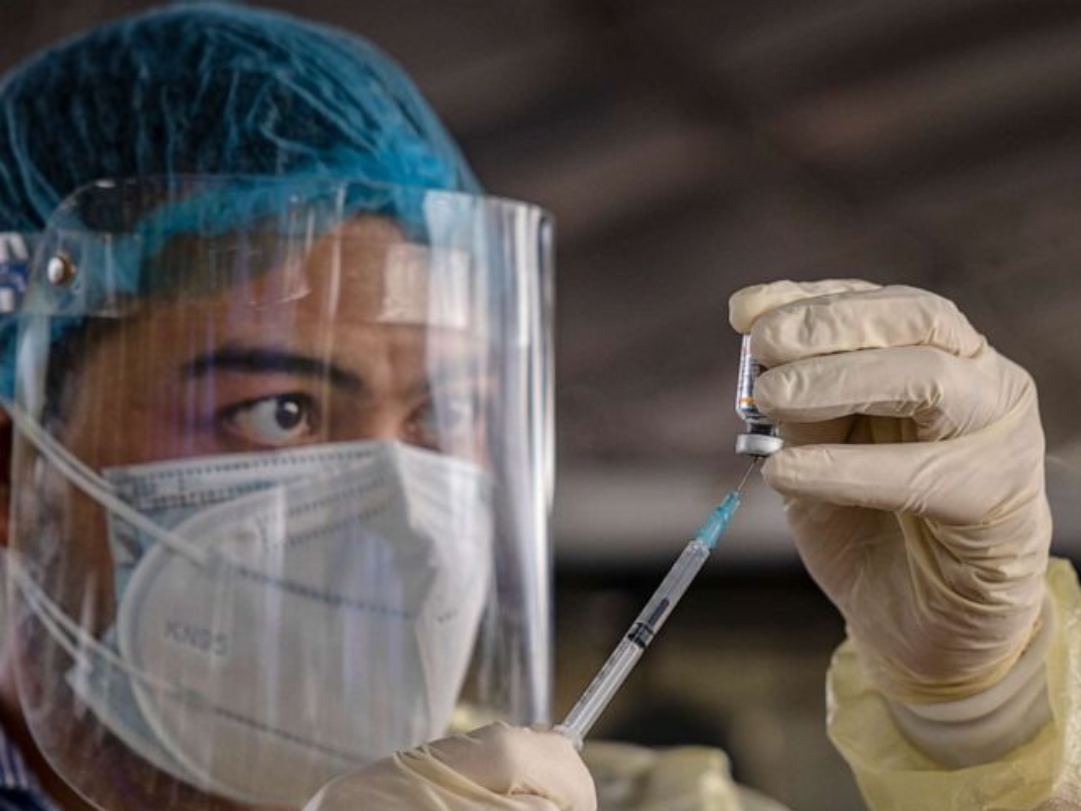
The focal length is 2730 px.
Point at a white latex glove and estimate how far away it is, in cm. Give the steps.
Location: (904, 477)
Edge pixels: (829, 280), (990, 687)
Span in the image = sqrt((990 - 829)**2 + (687 - 280)**2) = 438 px
Physical span ~ 13.3 cm
Distance = focal length * physical span / span in the image = 2730 * 13.3 / 438 = 82.9 cm
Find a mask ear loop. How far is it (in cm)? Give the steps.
Location: (102, 489)
Edge pixels: (9, 412), (207, 569)
Span in the image = sqrt((207 - 9)**2 + (569 - 412)**2) = 253 px
Physical span ~ 8.4 cm
Distance = focal length * physical span / span in the image = 2730 * 8.4 / 253 = 90.6 cm
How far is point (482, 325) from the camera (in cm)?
93.6
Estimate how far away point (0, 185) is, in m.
0.961
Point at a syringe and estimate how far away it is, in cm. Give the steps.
Location: (651, 618)
Edge pixels: (569, 739), (755, 461)
Span in the image = sqrt((755 - 569)**2 + (739 - 461)**2) = 334 px
Physical span ~ 10.2 cm
Distance = focal length * physical span / span in the image = 2730 * 10.2 / 334 = 83.4 cm
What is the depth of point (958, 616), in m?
0.858
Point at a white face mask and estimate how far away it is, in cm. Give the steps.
Location: (282, 610)
Edge pixels: (72, 669), (488, 554)
Span in the image = sqrt((488 - 72)**2 + (669 - 554)**2) = 432 px
Physical span ~ 14.2 cm
Distance = focal length * physical span / span in the image = 2730 * 14.2 / 432 = 89.7 cm
